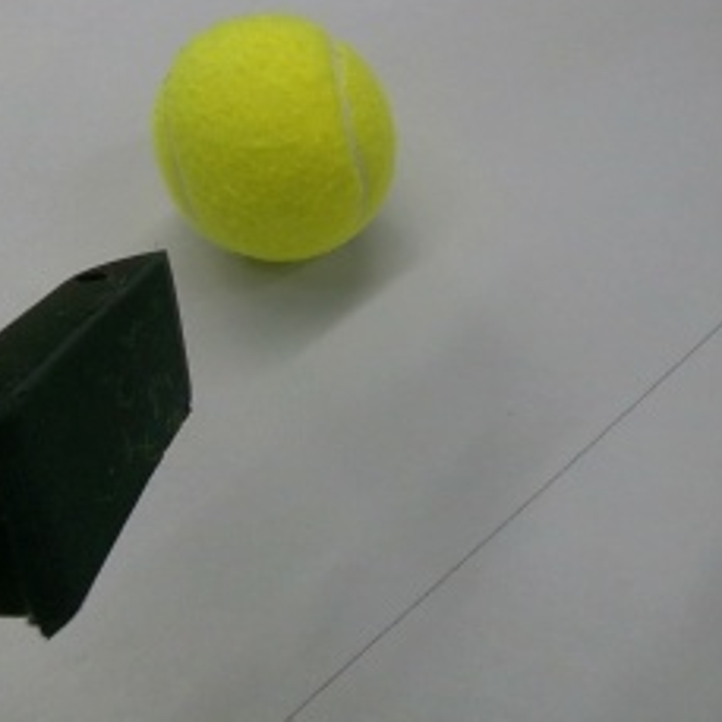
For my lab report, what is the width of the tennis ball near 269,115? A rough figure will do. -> Roughly 0.06 m.
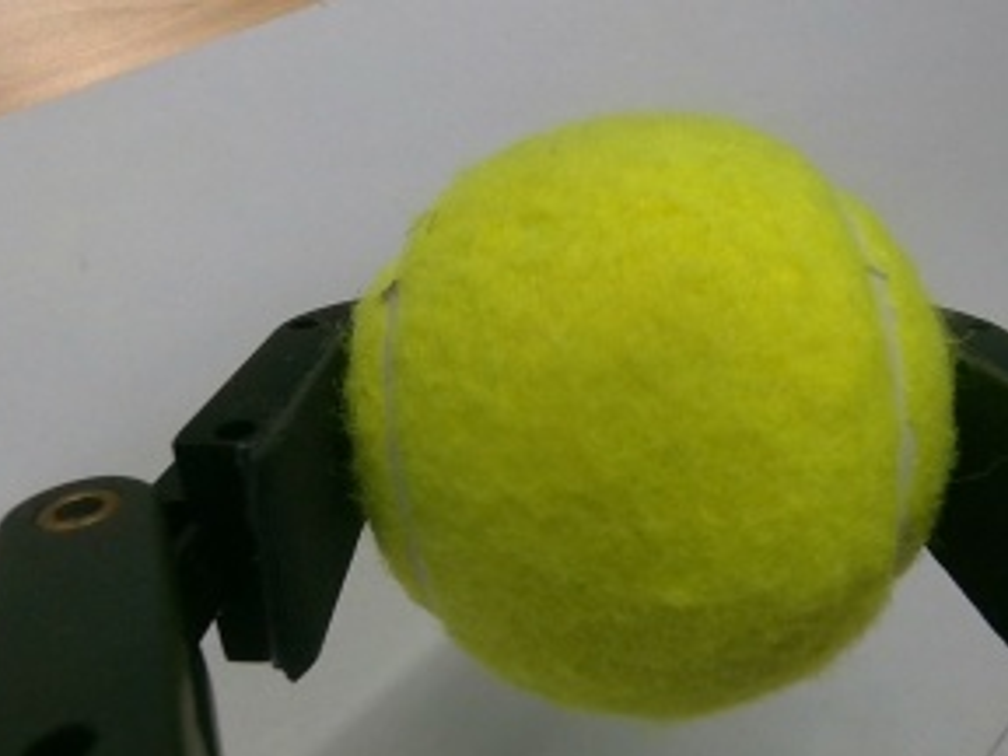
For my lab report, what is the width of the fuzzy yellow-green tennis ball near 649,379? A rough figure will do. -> Roughly 0.06 m.
